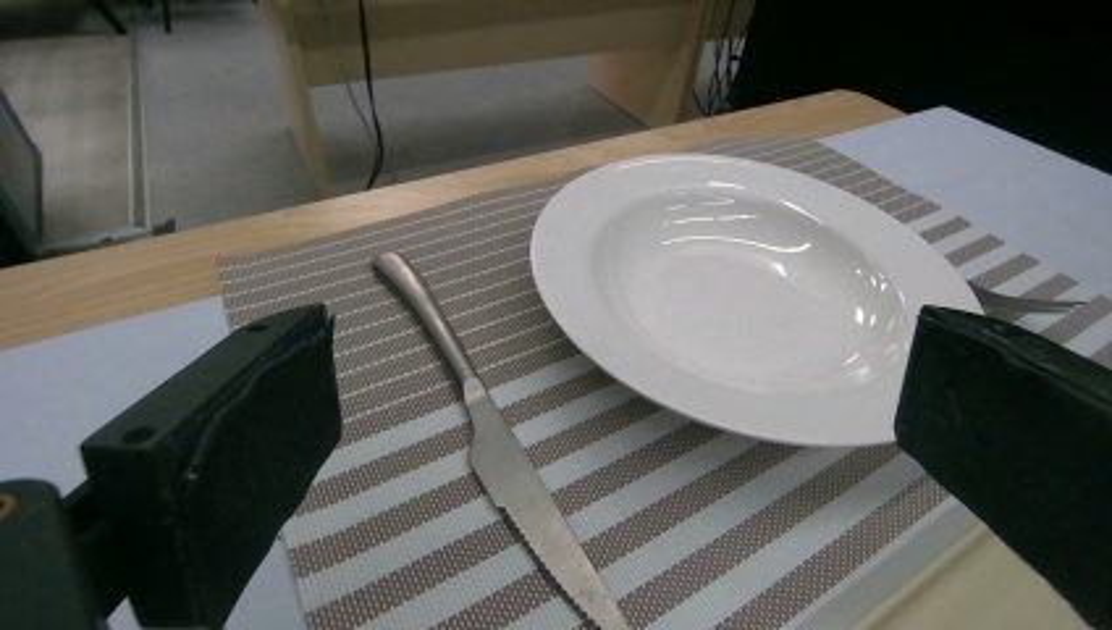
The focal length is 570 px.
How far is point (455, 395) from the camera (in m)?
0.25
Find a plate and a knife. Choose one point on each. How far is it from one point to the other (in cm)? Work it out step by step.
Plate: at (746, 282), depth ≈ 31.2 cm
Knife: at (491, 444), depth ≈ 22.9 cm
Offset in the image plane ≈ 14.8 cm
Depth offset = 31.2 − 22.9 = 8.3 cm
Total distance = √(offset in the image plane² + depth offset²) = √(14.8² + 8.3²) = 17.0 cm
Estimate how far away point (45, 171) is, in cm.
161.4
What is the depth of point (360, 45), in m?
1.26
